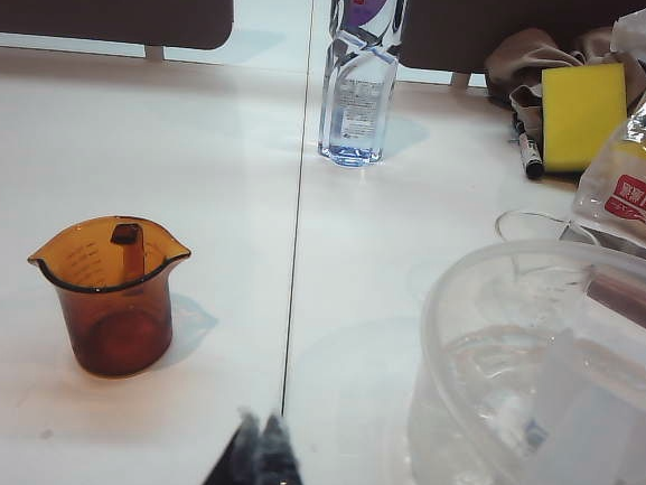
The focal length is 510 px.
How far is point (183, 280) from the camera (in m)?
0.320
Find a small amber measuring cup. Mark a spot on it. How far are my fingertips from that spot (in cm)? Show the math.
Where the fingertips would meet: pixel (263, 425), depth: about 9.6 cm
Small amber measuring cup: pixel (109, 267), depth: about 27.0 cm
Forward = object depth - fingertip depth = 27.0 - 9.6 = 17.4 cm
Right of the fingertips: about -9.8 cm
Down from the fingertips: about -1.6 cm
Straight-line distance = sqrt(forward^2 + right^2 + down^2) = sqrt(17.4^2 + (-9.8)^2 + (-1.6)^2) = 20.0 cm
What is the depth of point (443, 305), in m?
0.224
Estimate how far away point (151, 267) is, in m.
0.267
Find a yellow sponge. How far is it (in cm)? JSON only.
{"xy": [584, 96], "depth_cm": 47.0}
